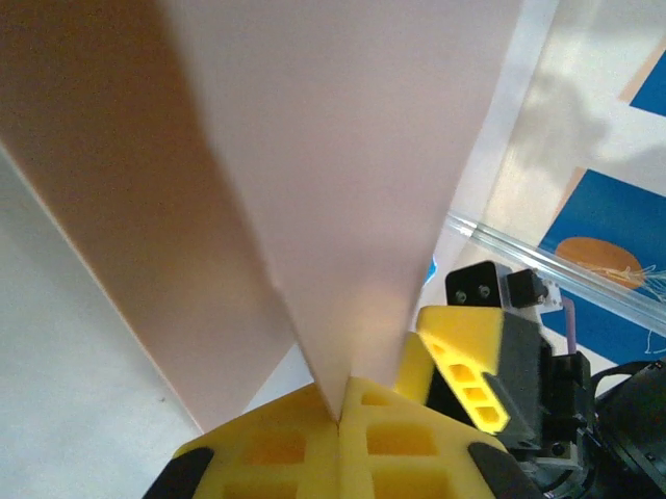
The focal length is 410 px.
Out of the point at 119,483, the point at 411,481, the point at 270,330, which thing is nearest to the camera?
the point at 411,481

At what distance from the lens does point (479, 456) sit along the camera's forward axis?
6.0 centimetres

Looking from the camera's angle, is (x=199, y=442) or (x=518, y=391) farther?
(x=518, y=391)

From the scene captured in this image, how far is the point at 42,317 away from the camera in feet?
0.31

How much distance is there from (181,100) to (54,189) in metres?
0.04

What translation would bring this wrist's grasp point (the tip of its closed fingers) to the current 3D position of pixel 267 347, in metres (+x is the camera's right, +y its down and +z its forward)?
(-0.036, 0.018, 0.123)

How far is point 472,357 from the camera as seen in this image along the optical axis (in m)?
0.17

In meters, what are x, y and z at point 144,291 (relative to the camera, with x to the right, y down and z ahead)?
(-0.055, 0.012, 0.118)

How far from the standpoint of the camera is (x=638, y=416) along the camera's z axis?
0.757 feet

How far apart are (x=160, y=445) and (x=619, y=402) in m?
0.25

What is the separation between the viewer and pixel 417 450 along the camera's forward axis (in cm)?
7.2

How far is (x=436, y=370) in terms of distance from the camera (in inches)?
9.39

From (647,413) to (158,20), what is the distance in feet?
0.96

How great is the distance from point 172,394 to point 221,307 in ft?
0.13

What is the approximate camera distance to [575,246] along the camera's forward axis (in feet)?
2.57

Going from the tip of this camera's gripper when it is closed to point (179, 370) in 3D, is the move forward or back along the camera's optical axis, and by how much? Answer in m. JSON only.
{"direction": "forward", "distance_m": 0.060}

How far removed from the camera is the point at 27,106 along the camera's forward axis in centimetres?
7.2

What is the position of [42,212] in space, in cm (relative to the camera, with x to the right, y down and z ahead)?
(-6.0, -0.7, 8.3)

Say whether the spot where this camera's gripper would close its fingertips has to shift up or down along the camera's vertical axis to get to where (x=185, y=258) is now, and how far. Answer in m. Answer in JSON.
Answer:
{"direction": "up", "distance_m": 0.032}

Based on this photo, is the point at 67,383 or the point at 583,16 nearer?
the point at 67,383

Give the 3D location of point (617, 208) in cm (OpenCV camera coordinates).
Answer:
(46.4, -6.6, 66.2)

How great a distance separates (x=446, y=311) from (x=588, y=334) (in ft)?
2.53

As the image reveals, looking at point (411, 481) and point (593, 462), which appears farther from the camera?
point (593, 462)

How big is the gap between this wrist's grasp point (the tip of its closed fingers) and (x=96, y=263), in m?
0.07

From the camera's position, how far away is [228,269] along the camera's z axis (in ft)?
0.49

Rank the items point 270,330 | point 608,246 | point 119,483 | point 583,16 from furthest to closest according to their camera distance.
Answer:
point 608,246 > point 583,16 > point 270,330 > point 119,483
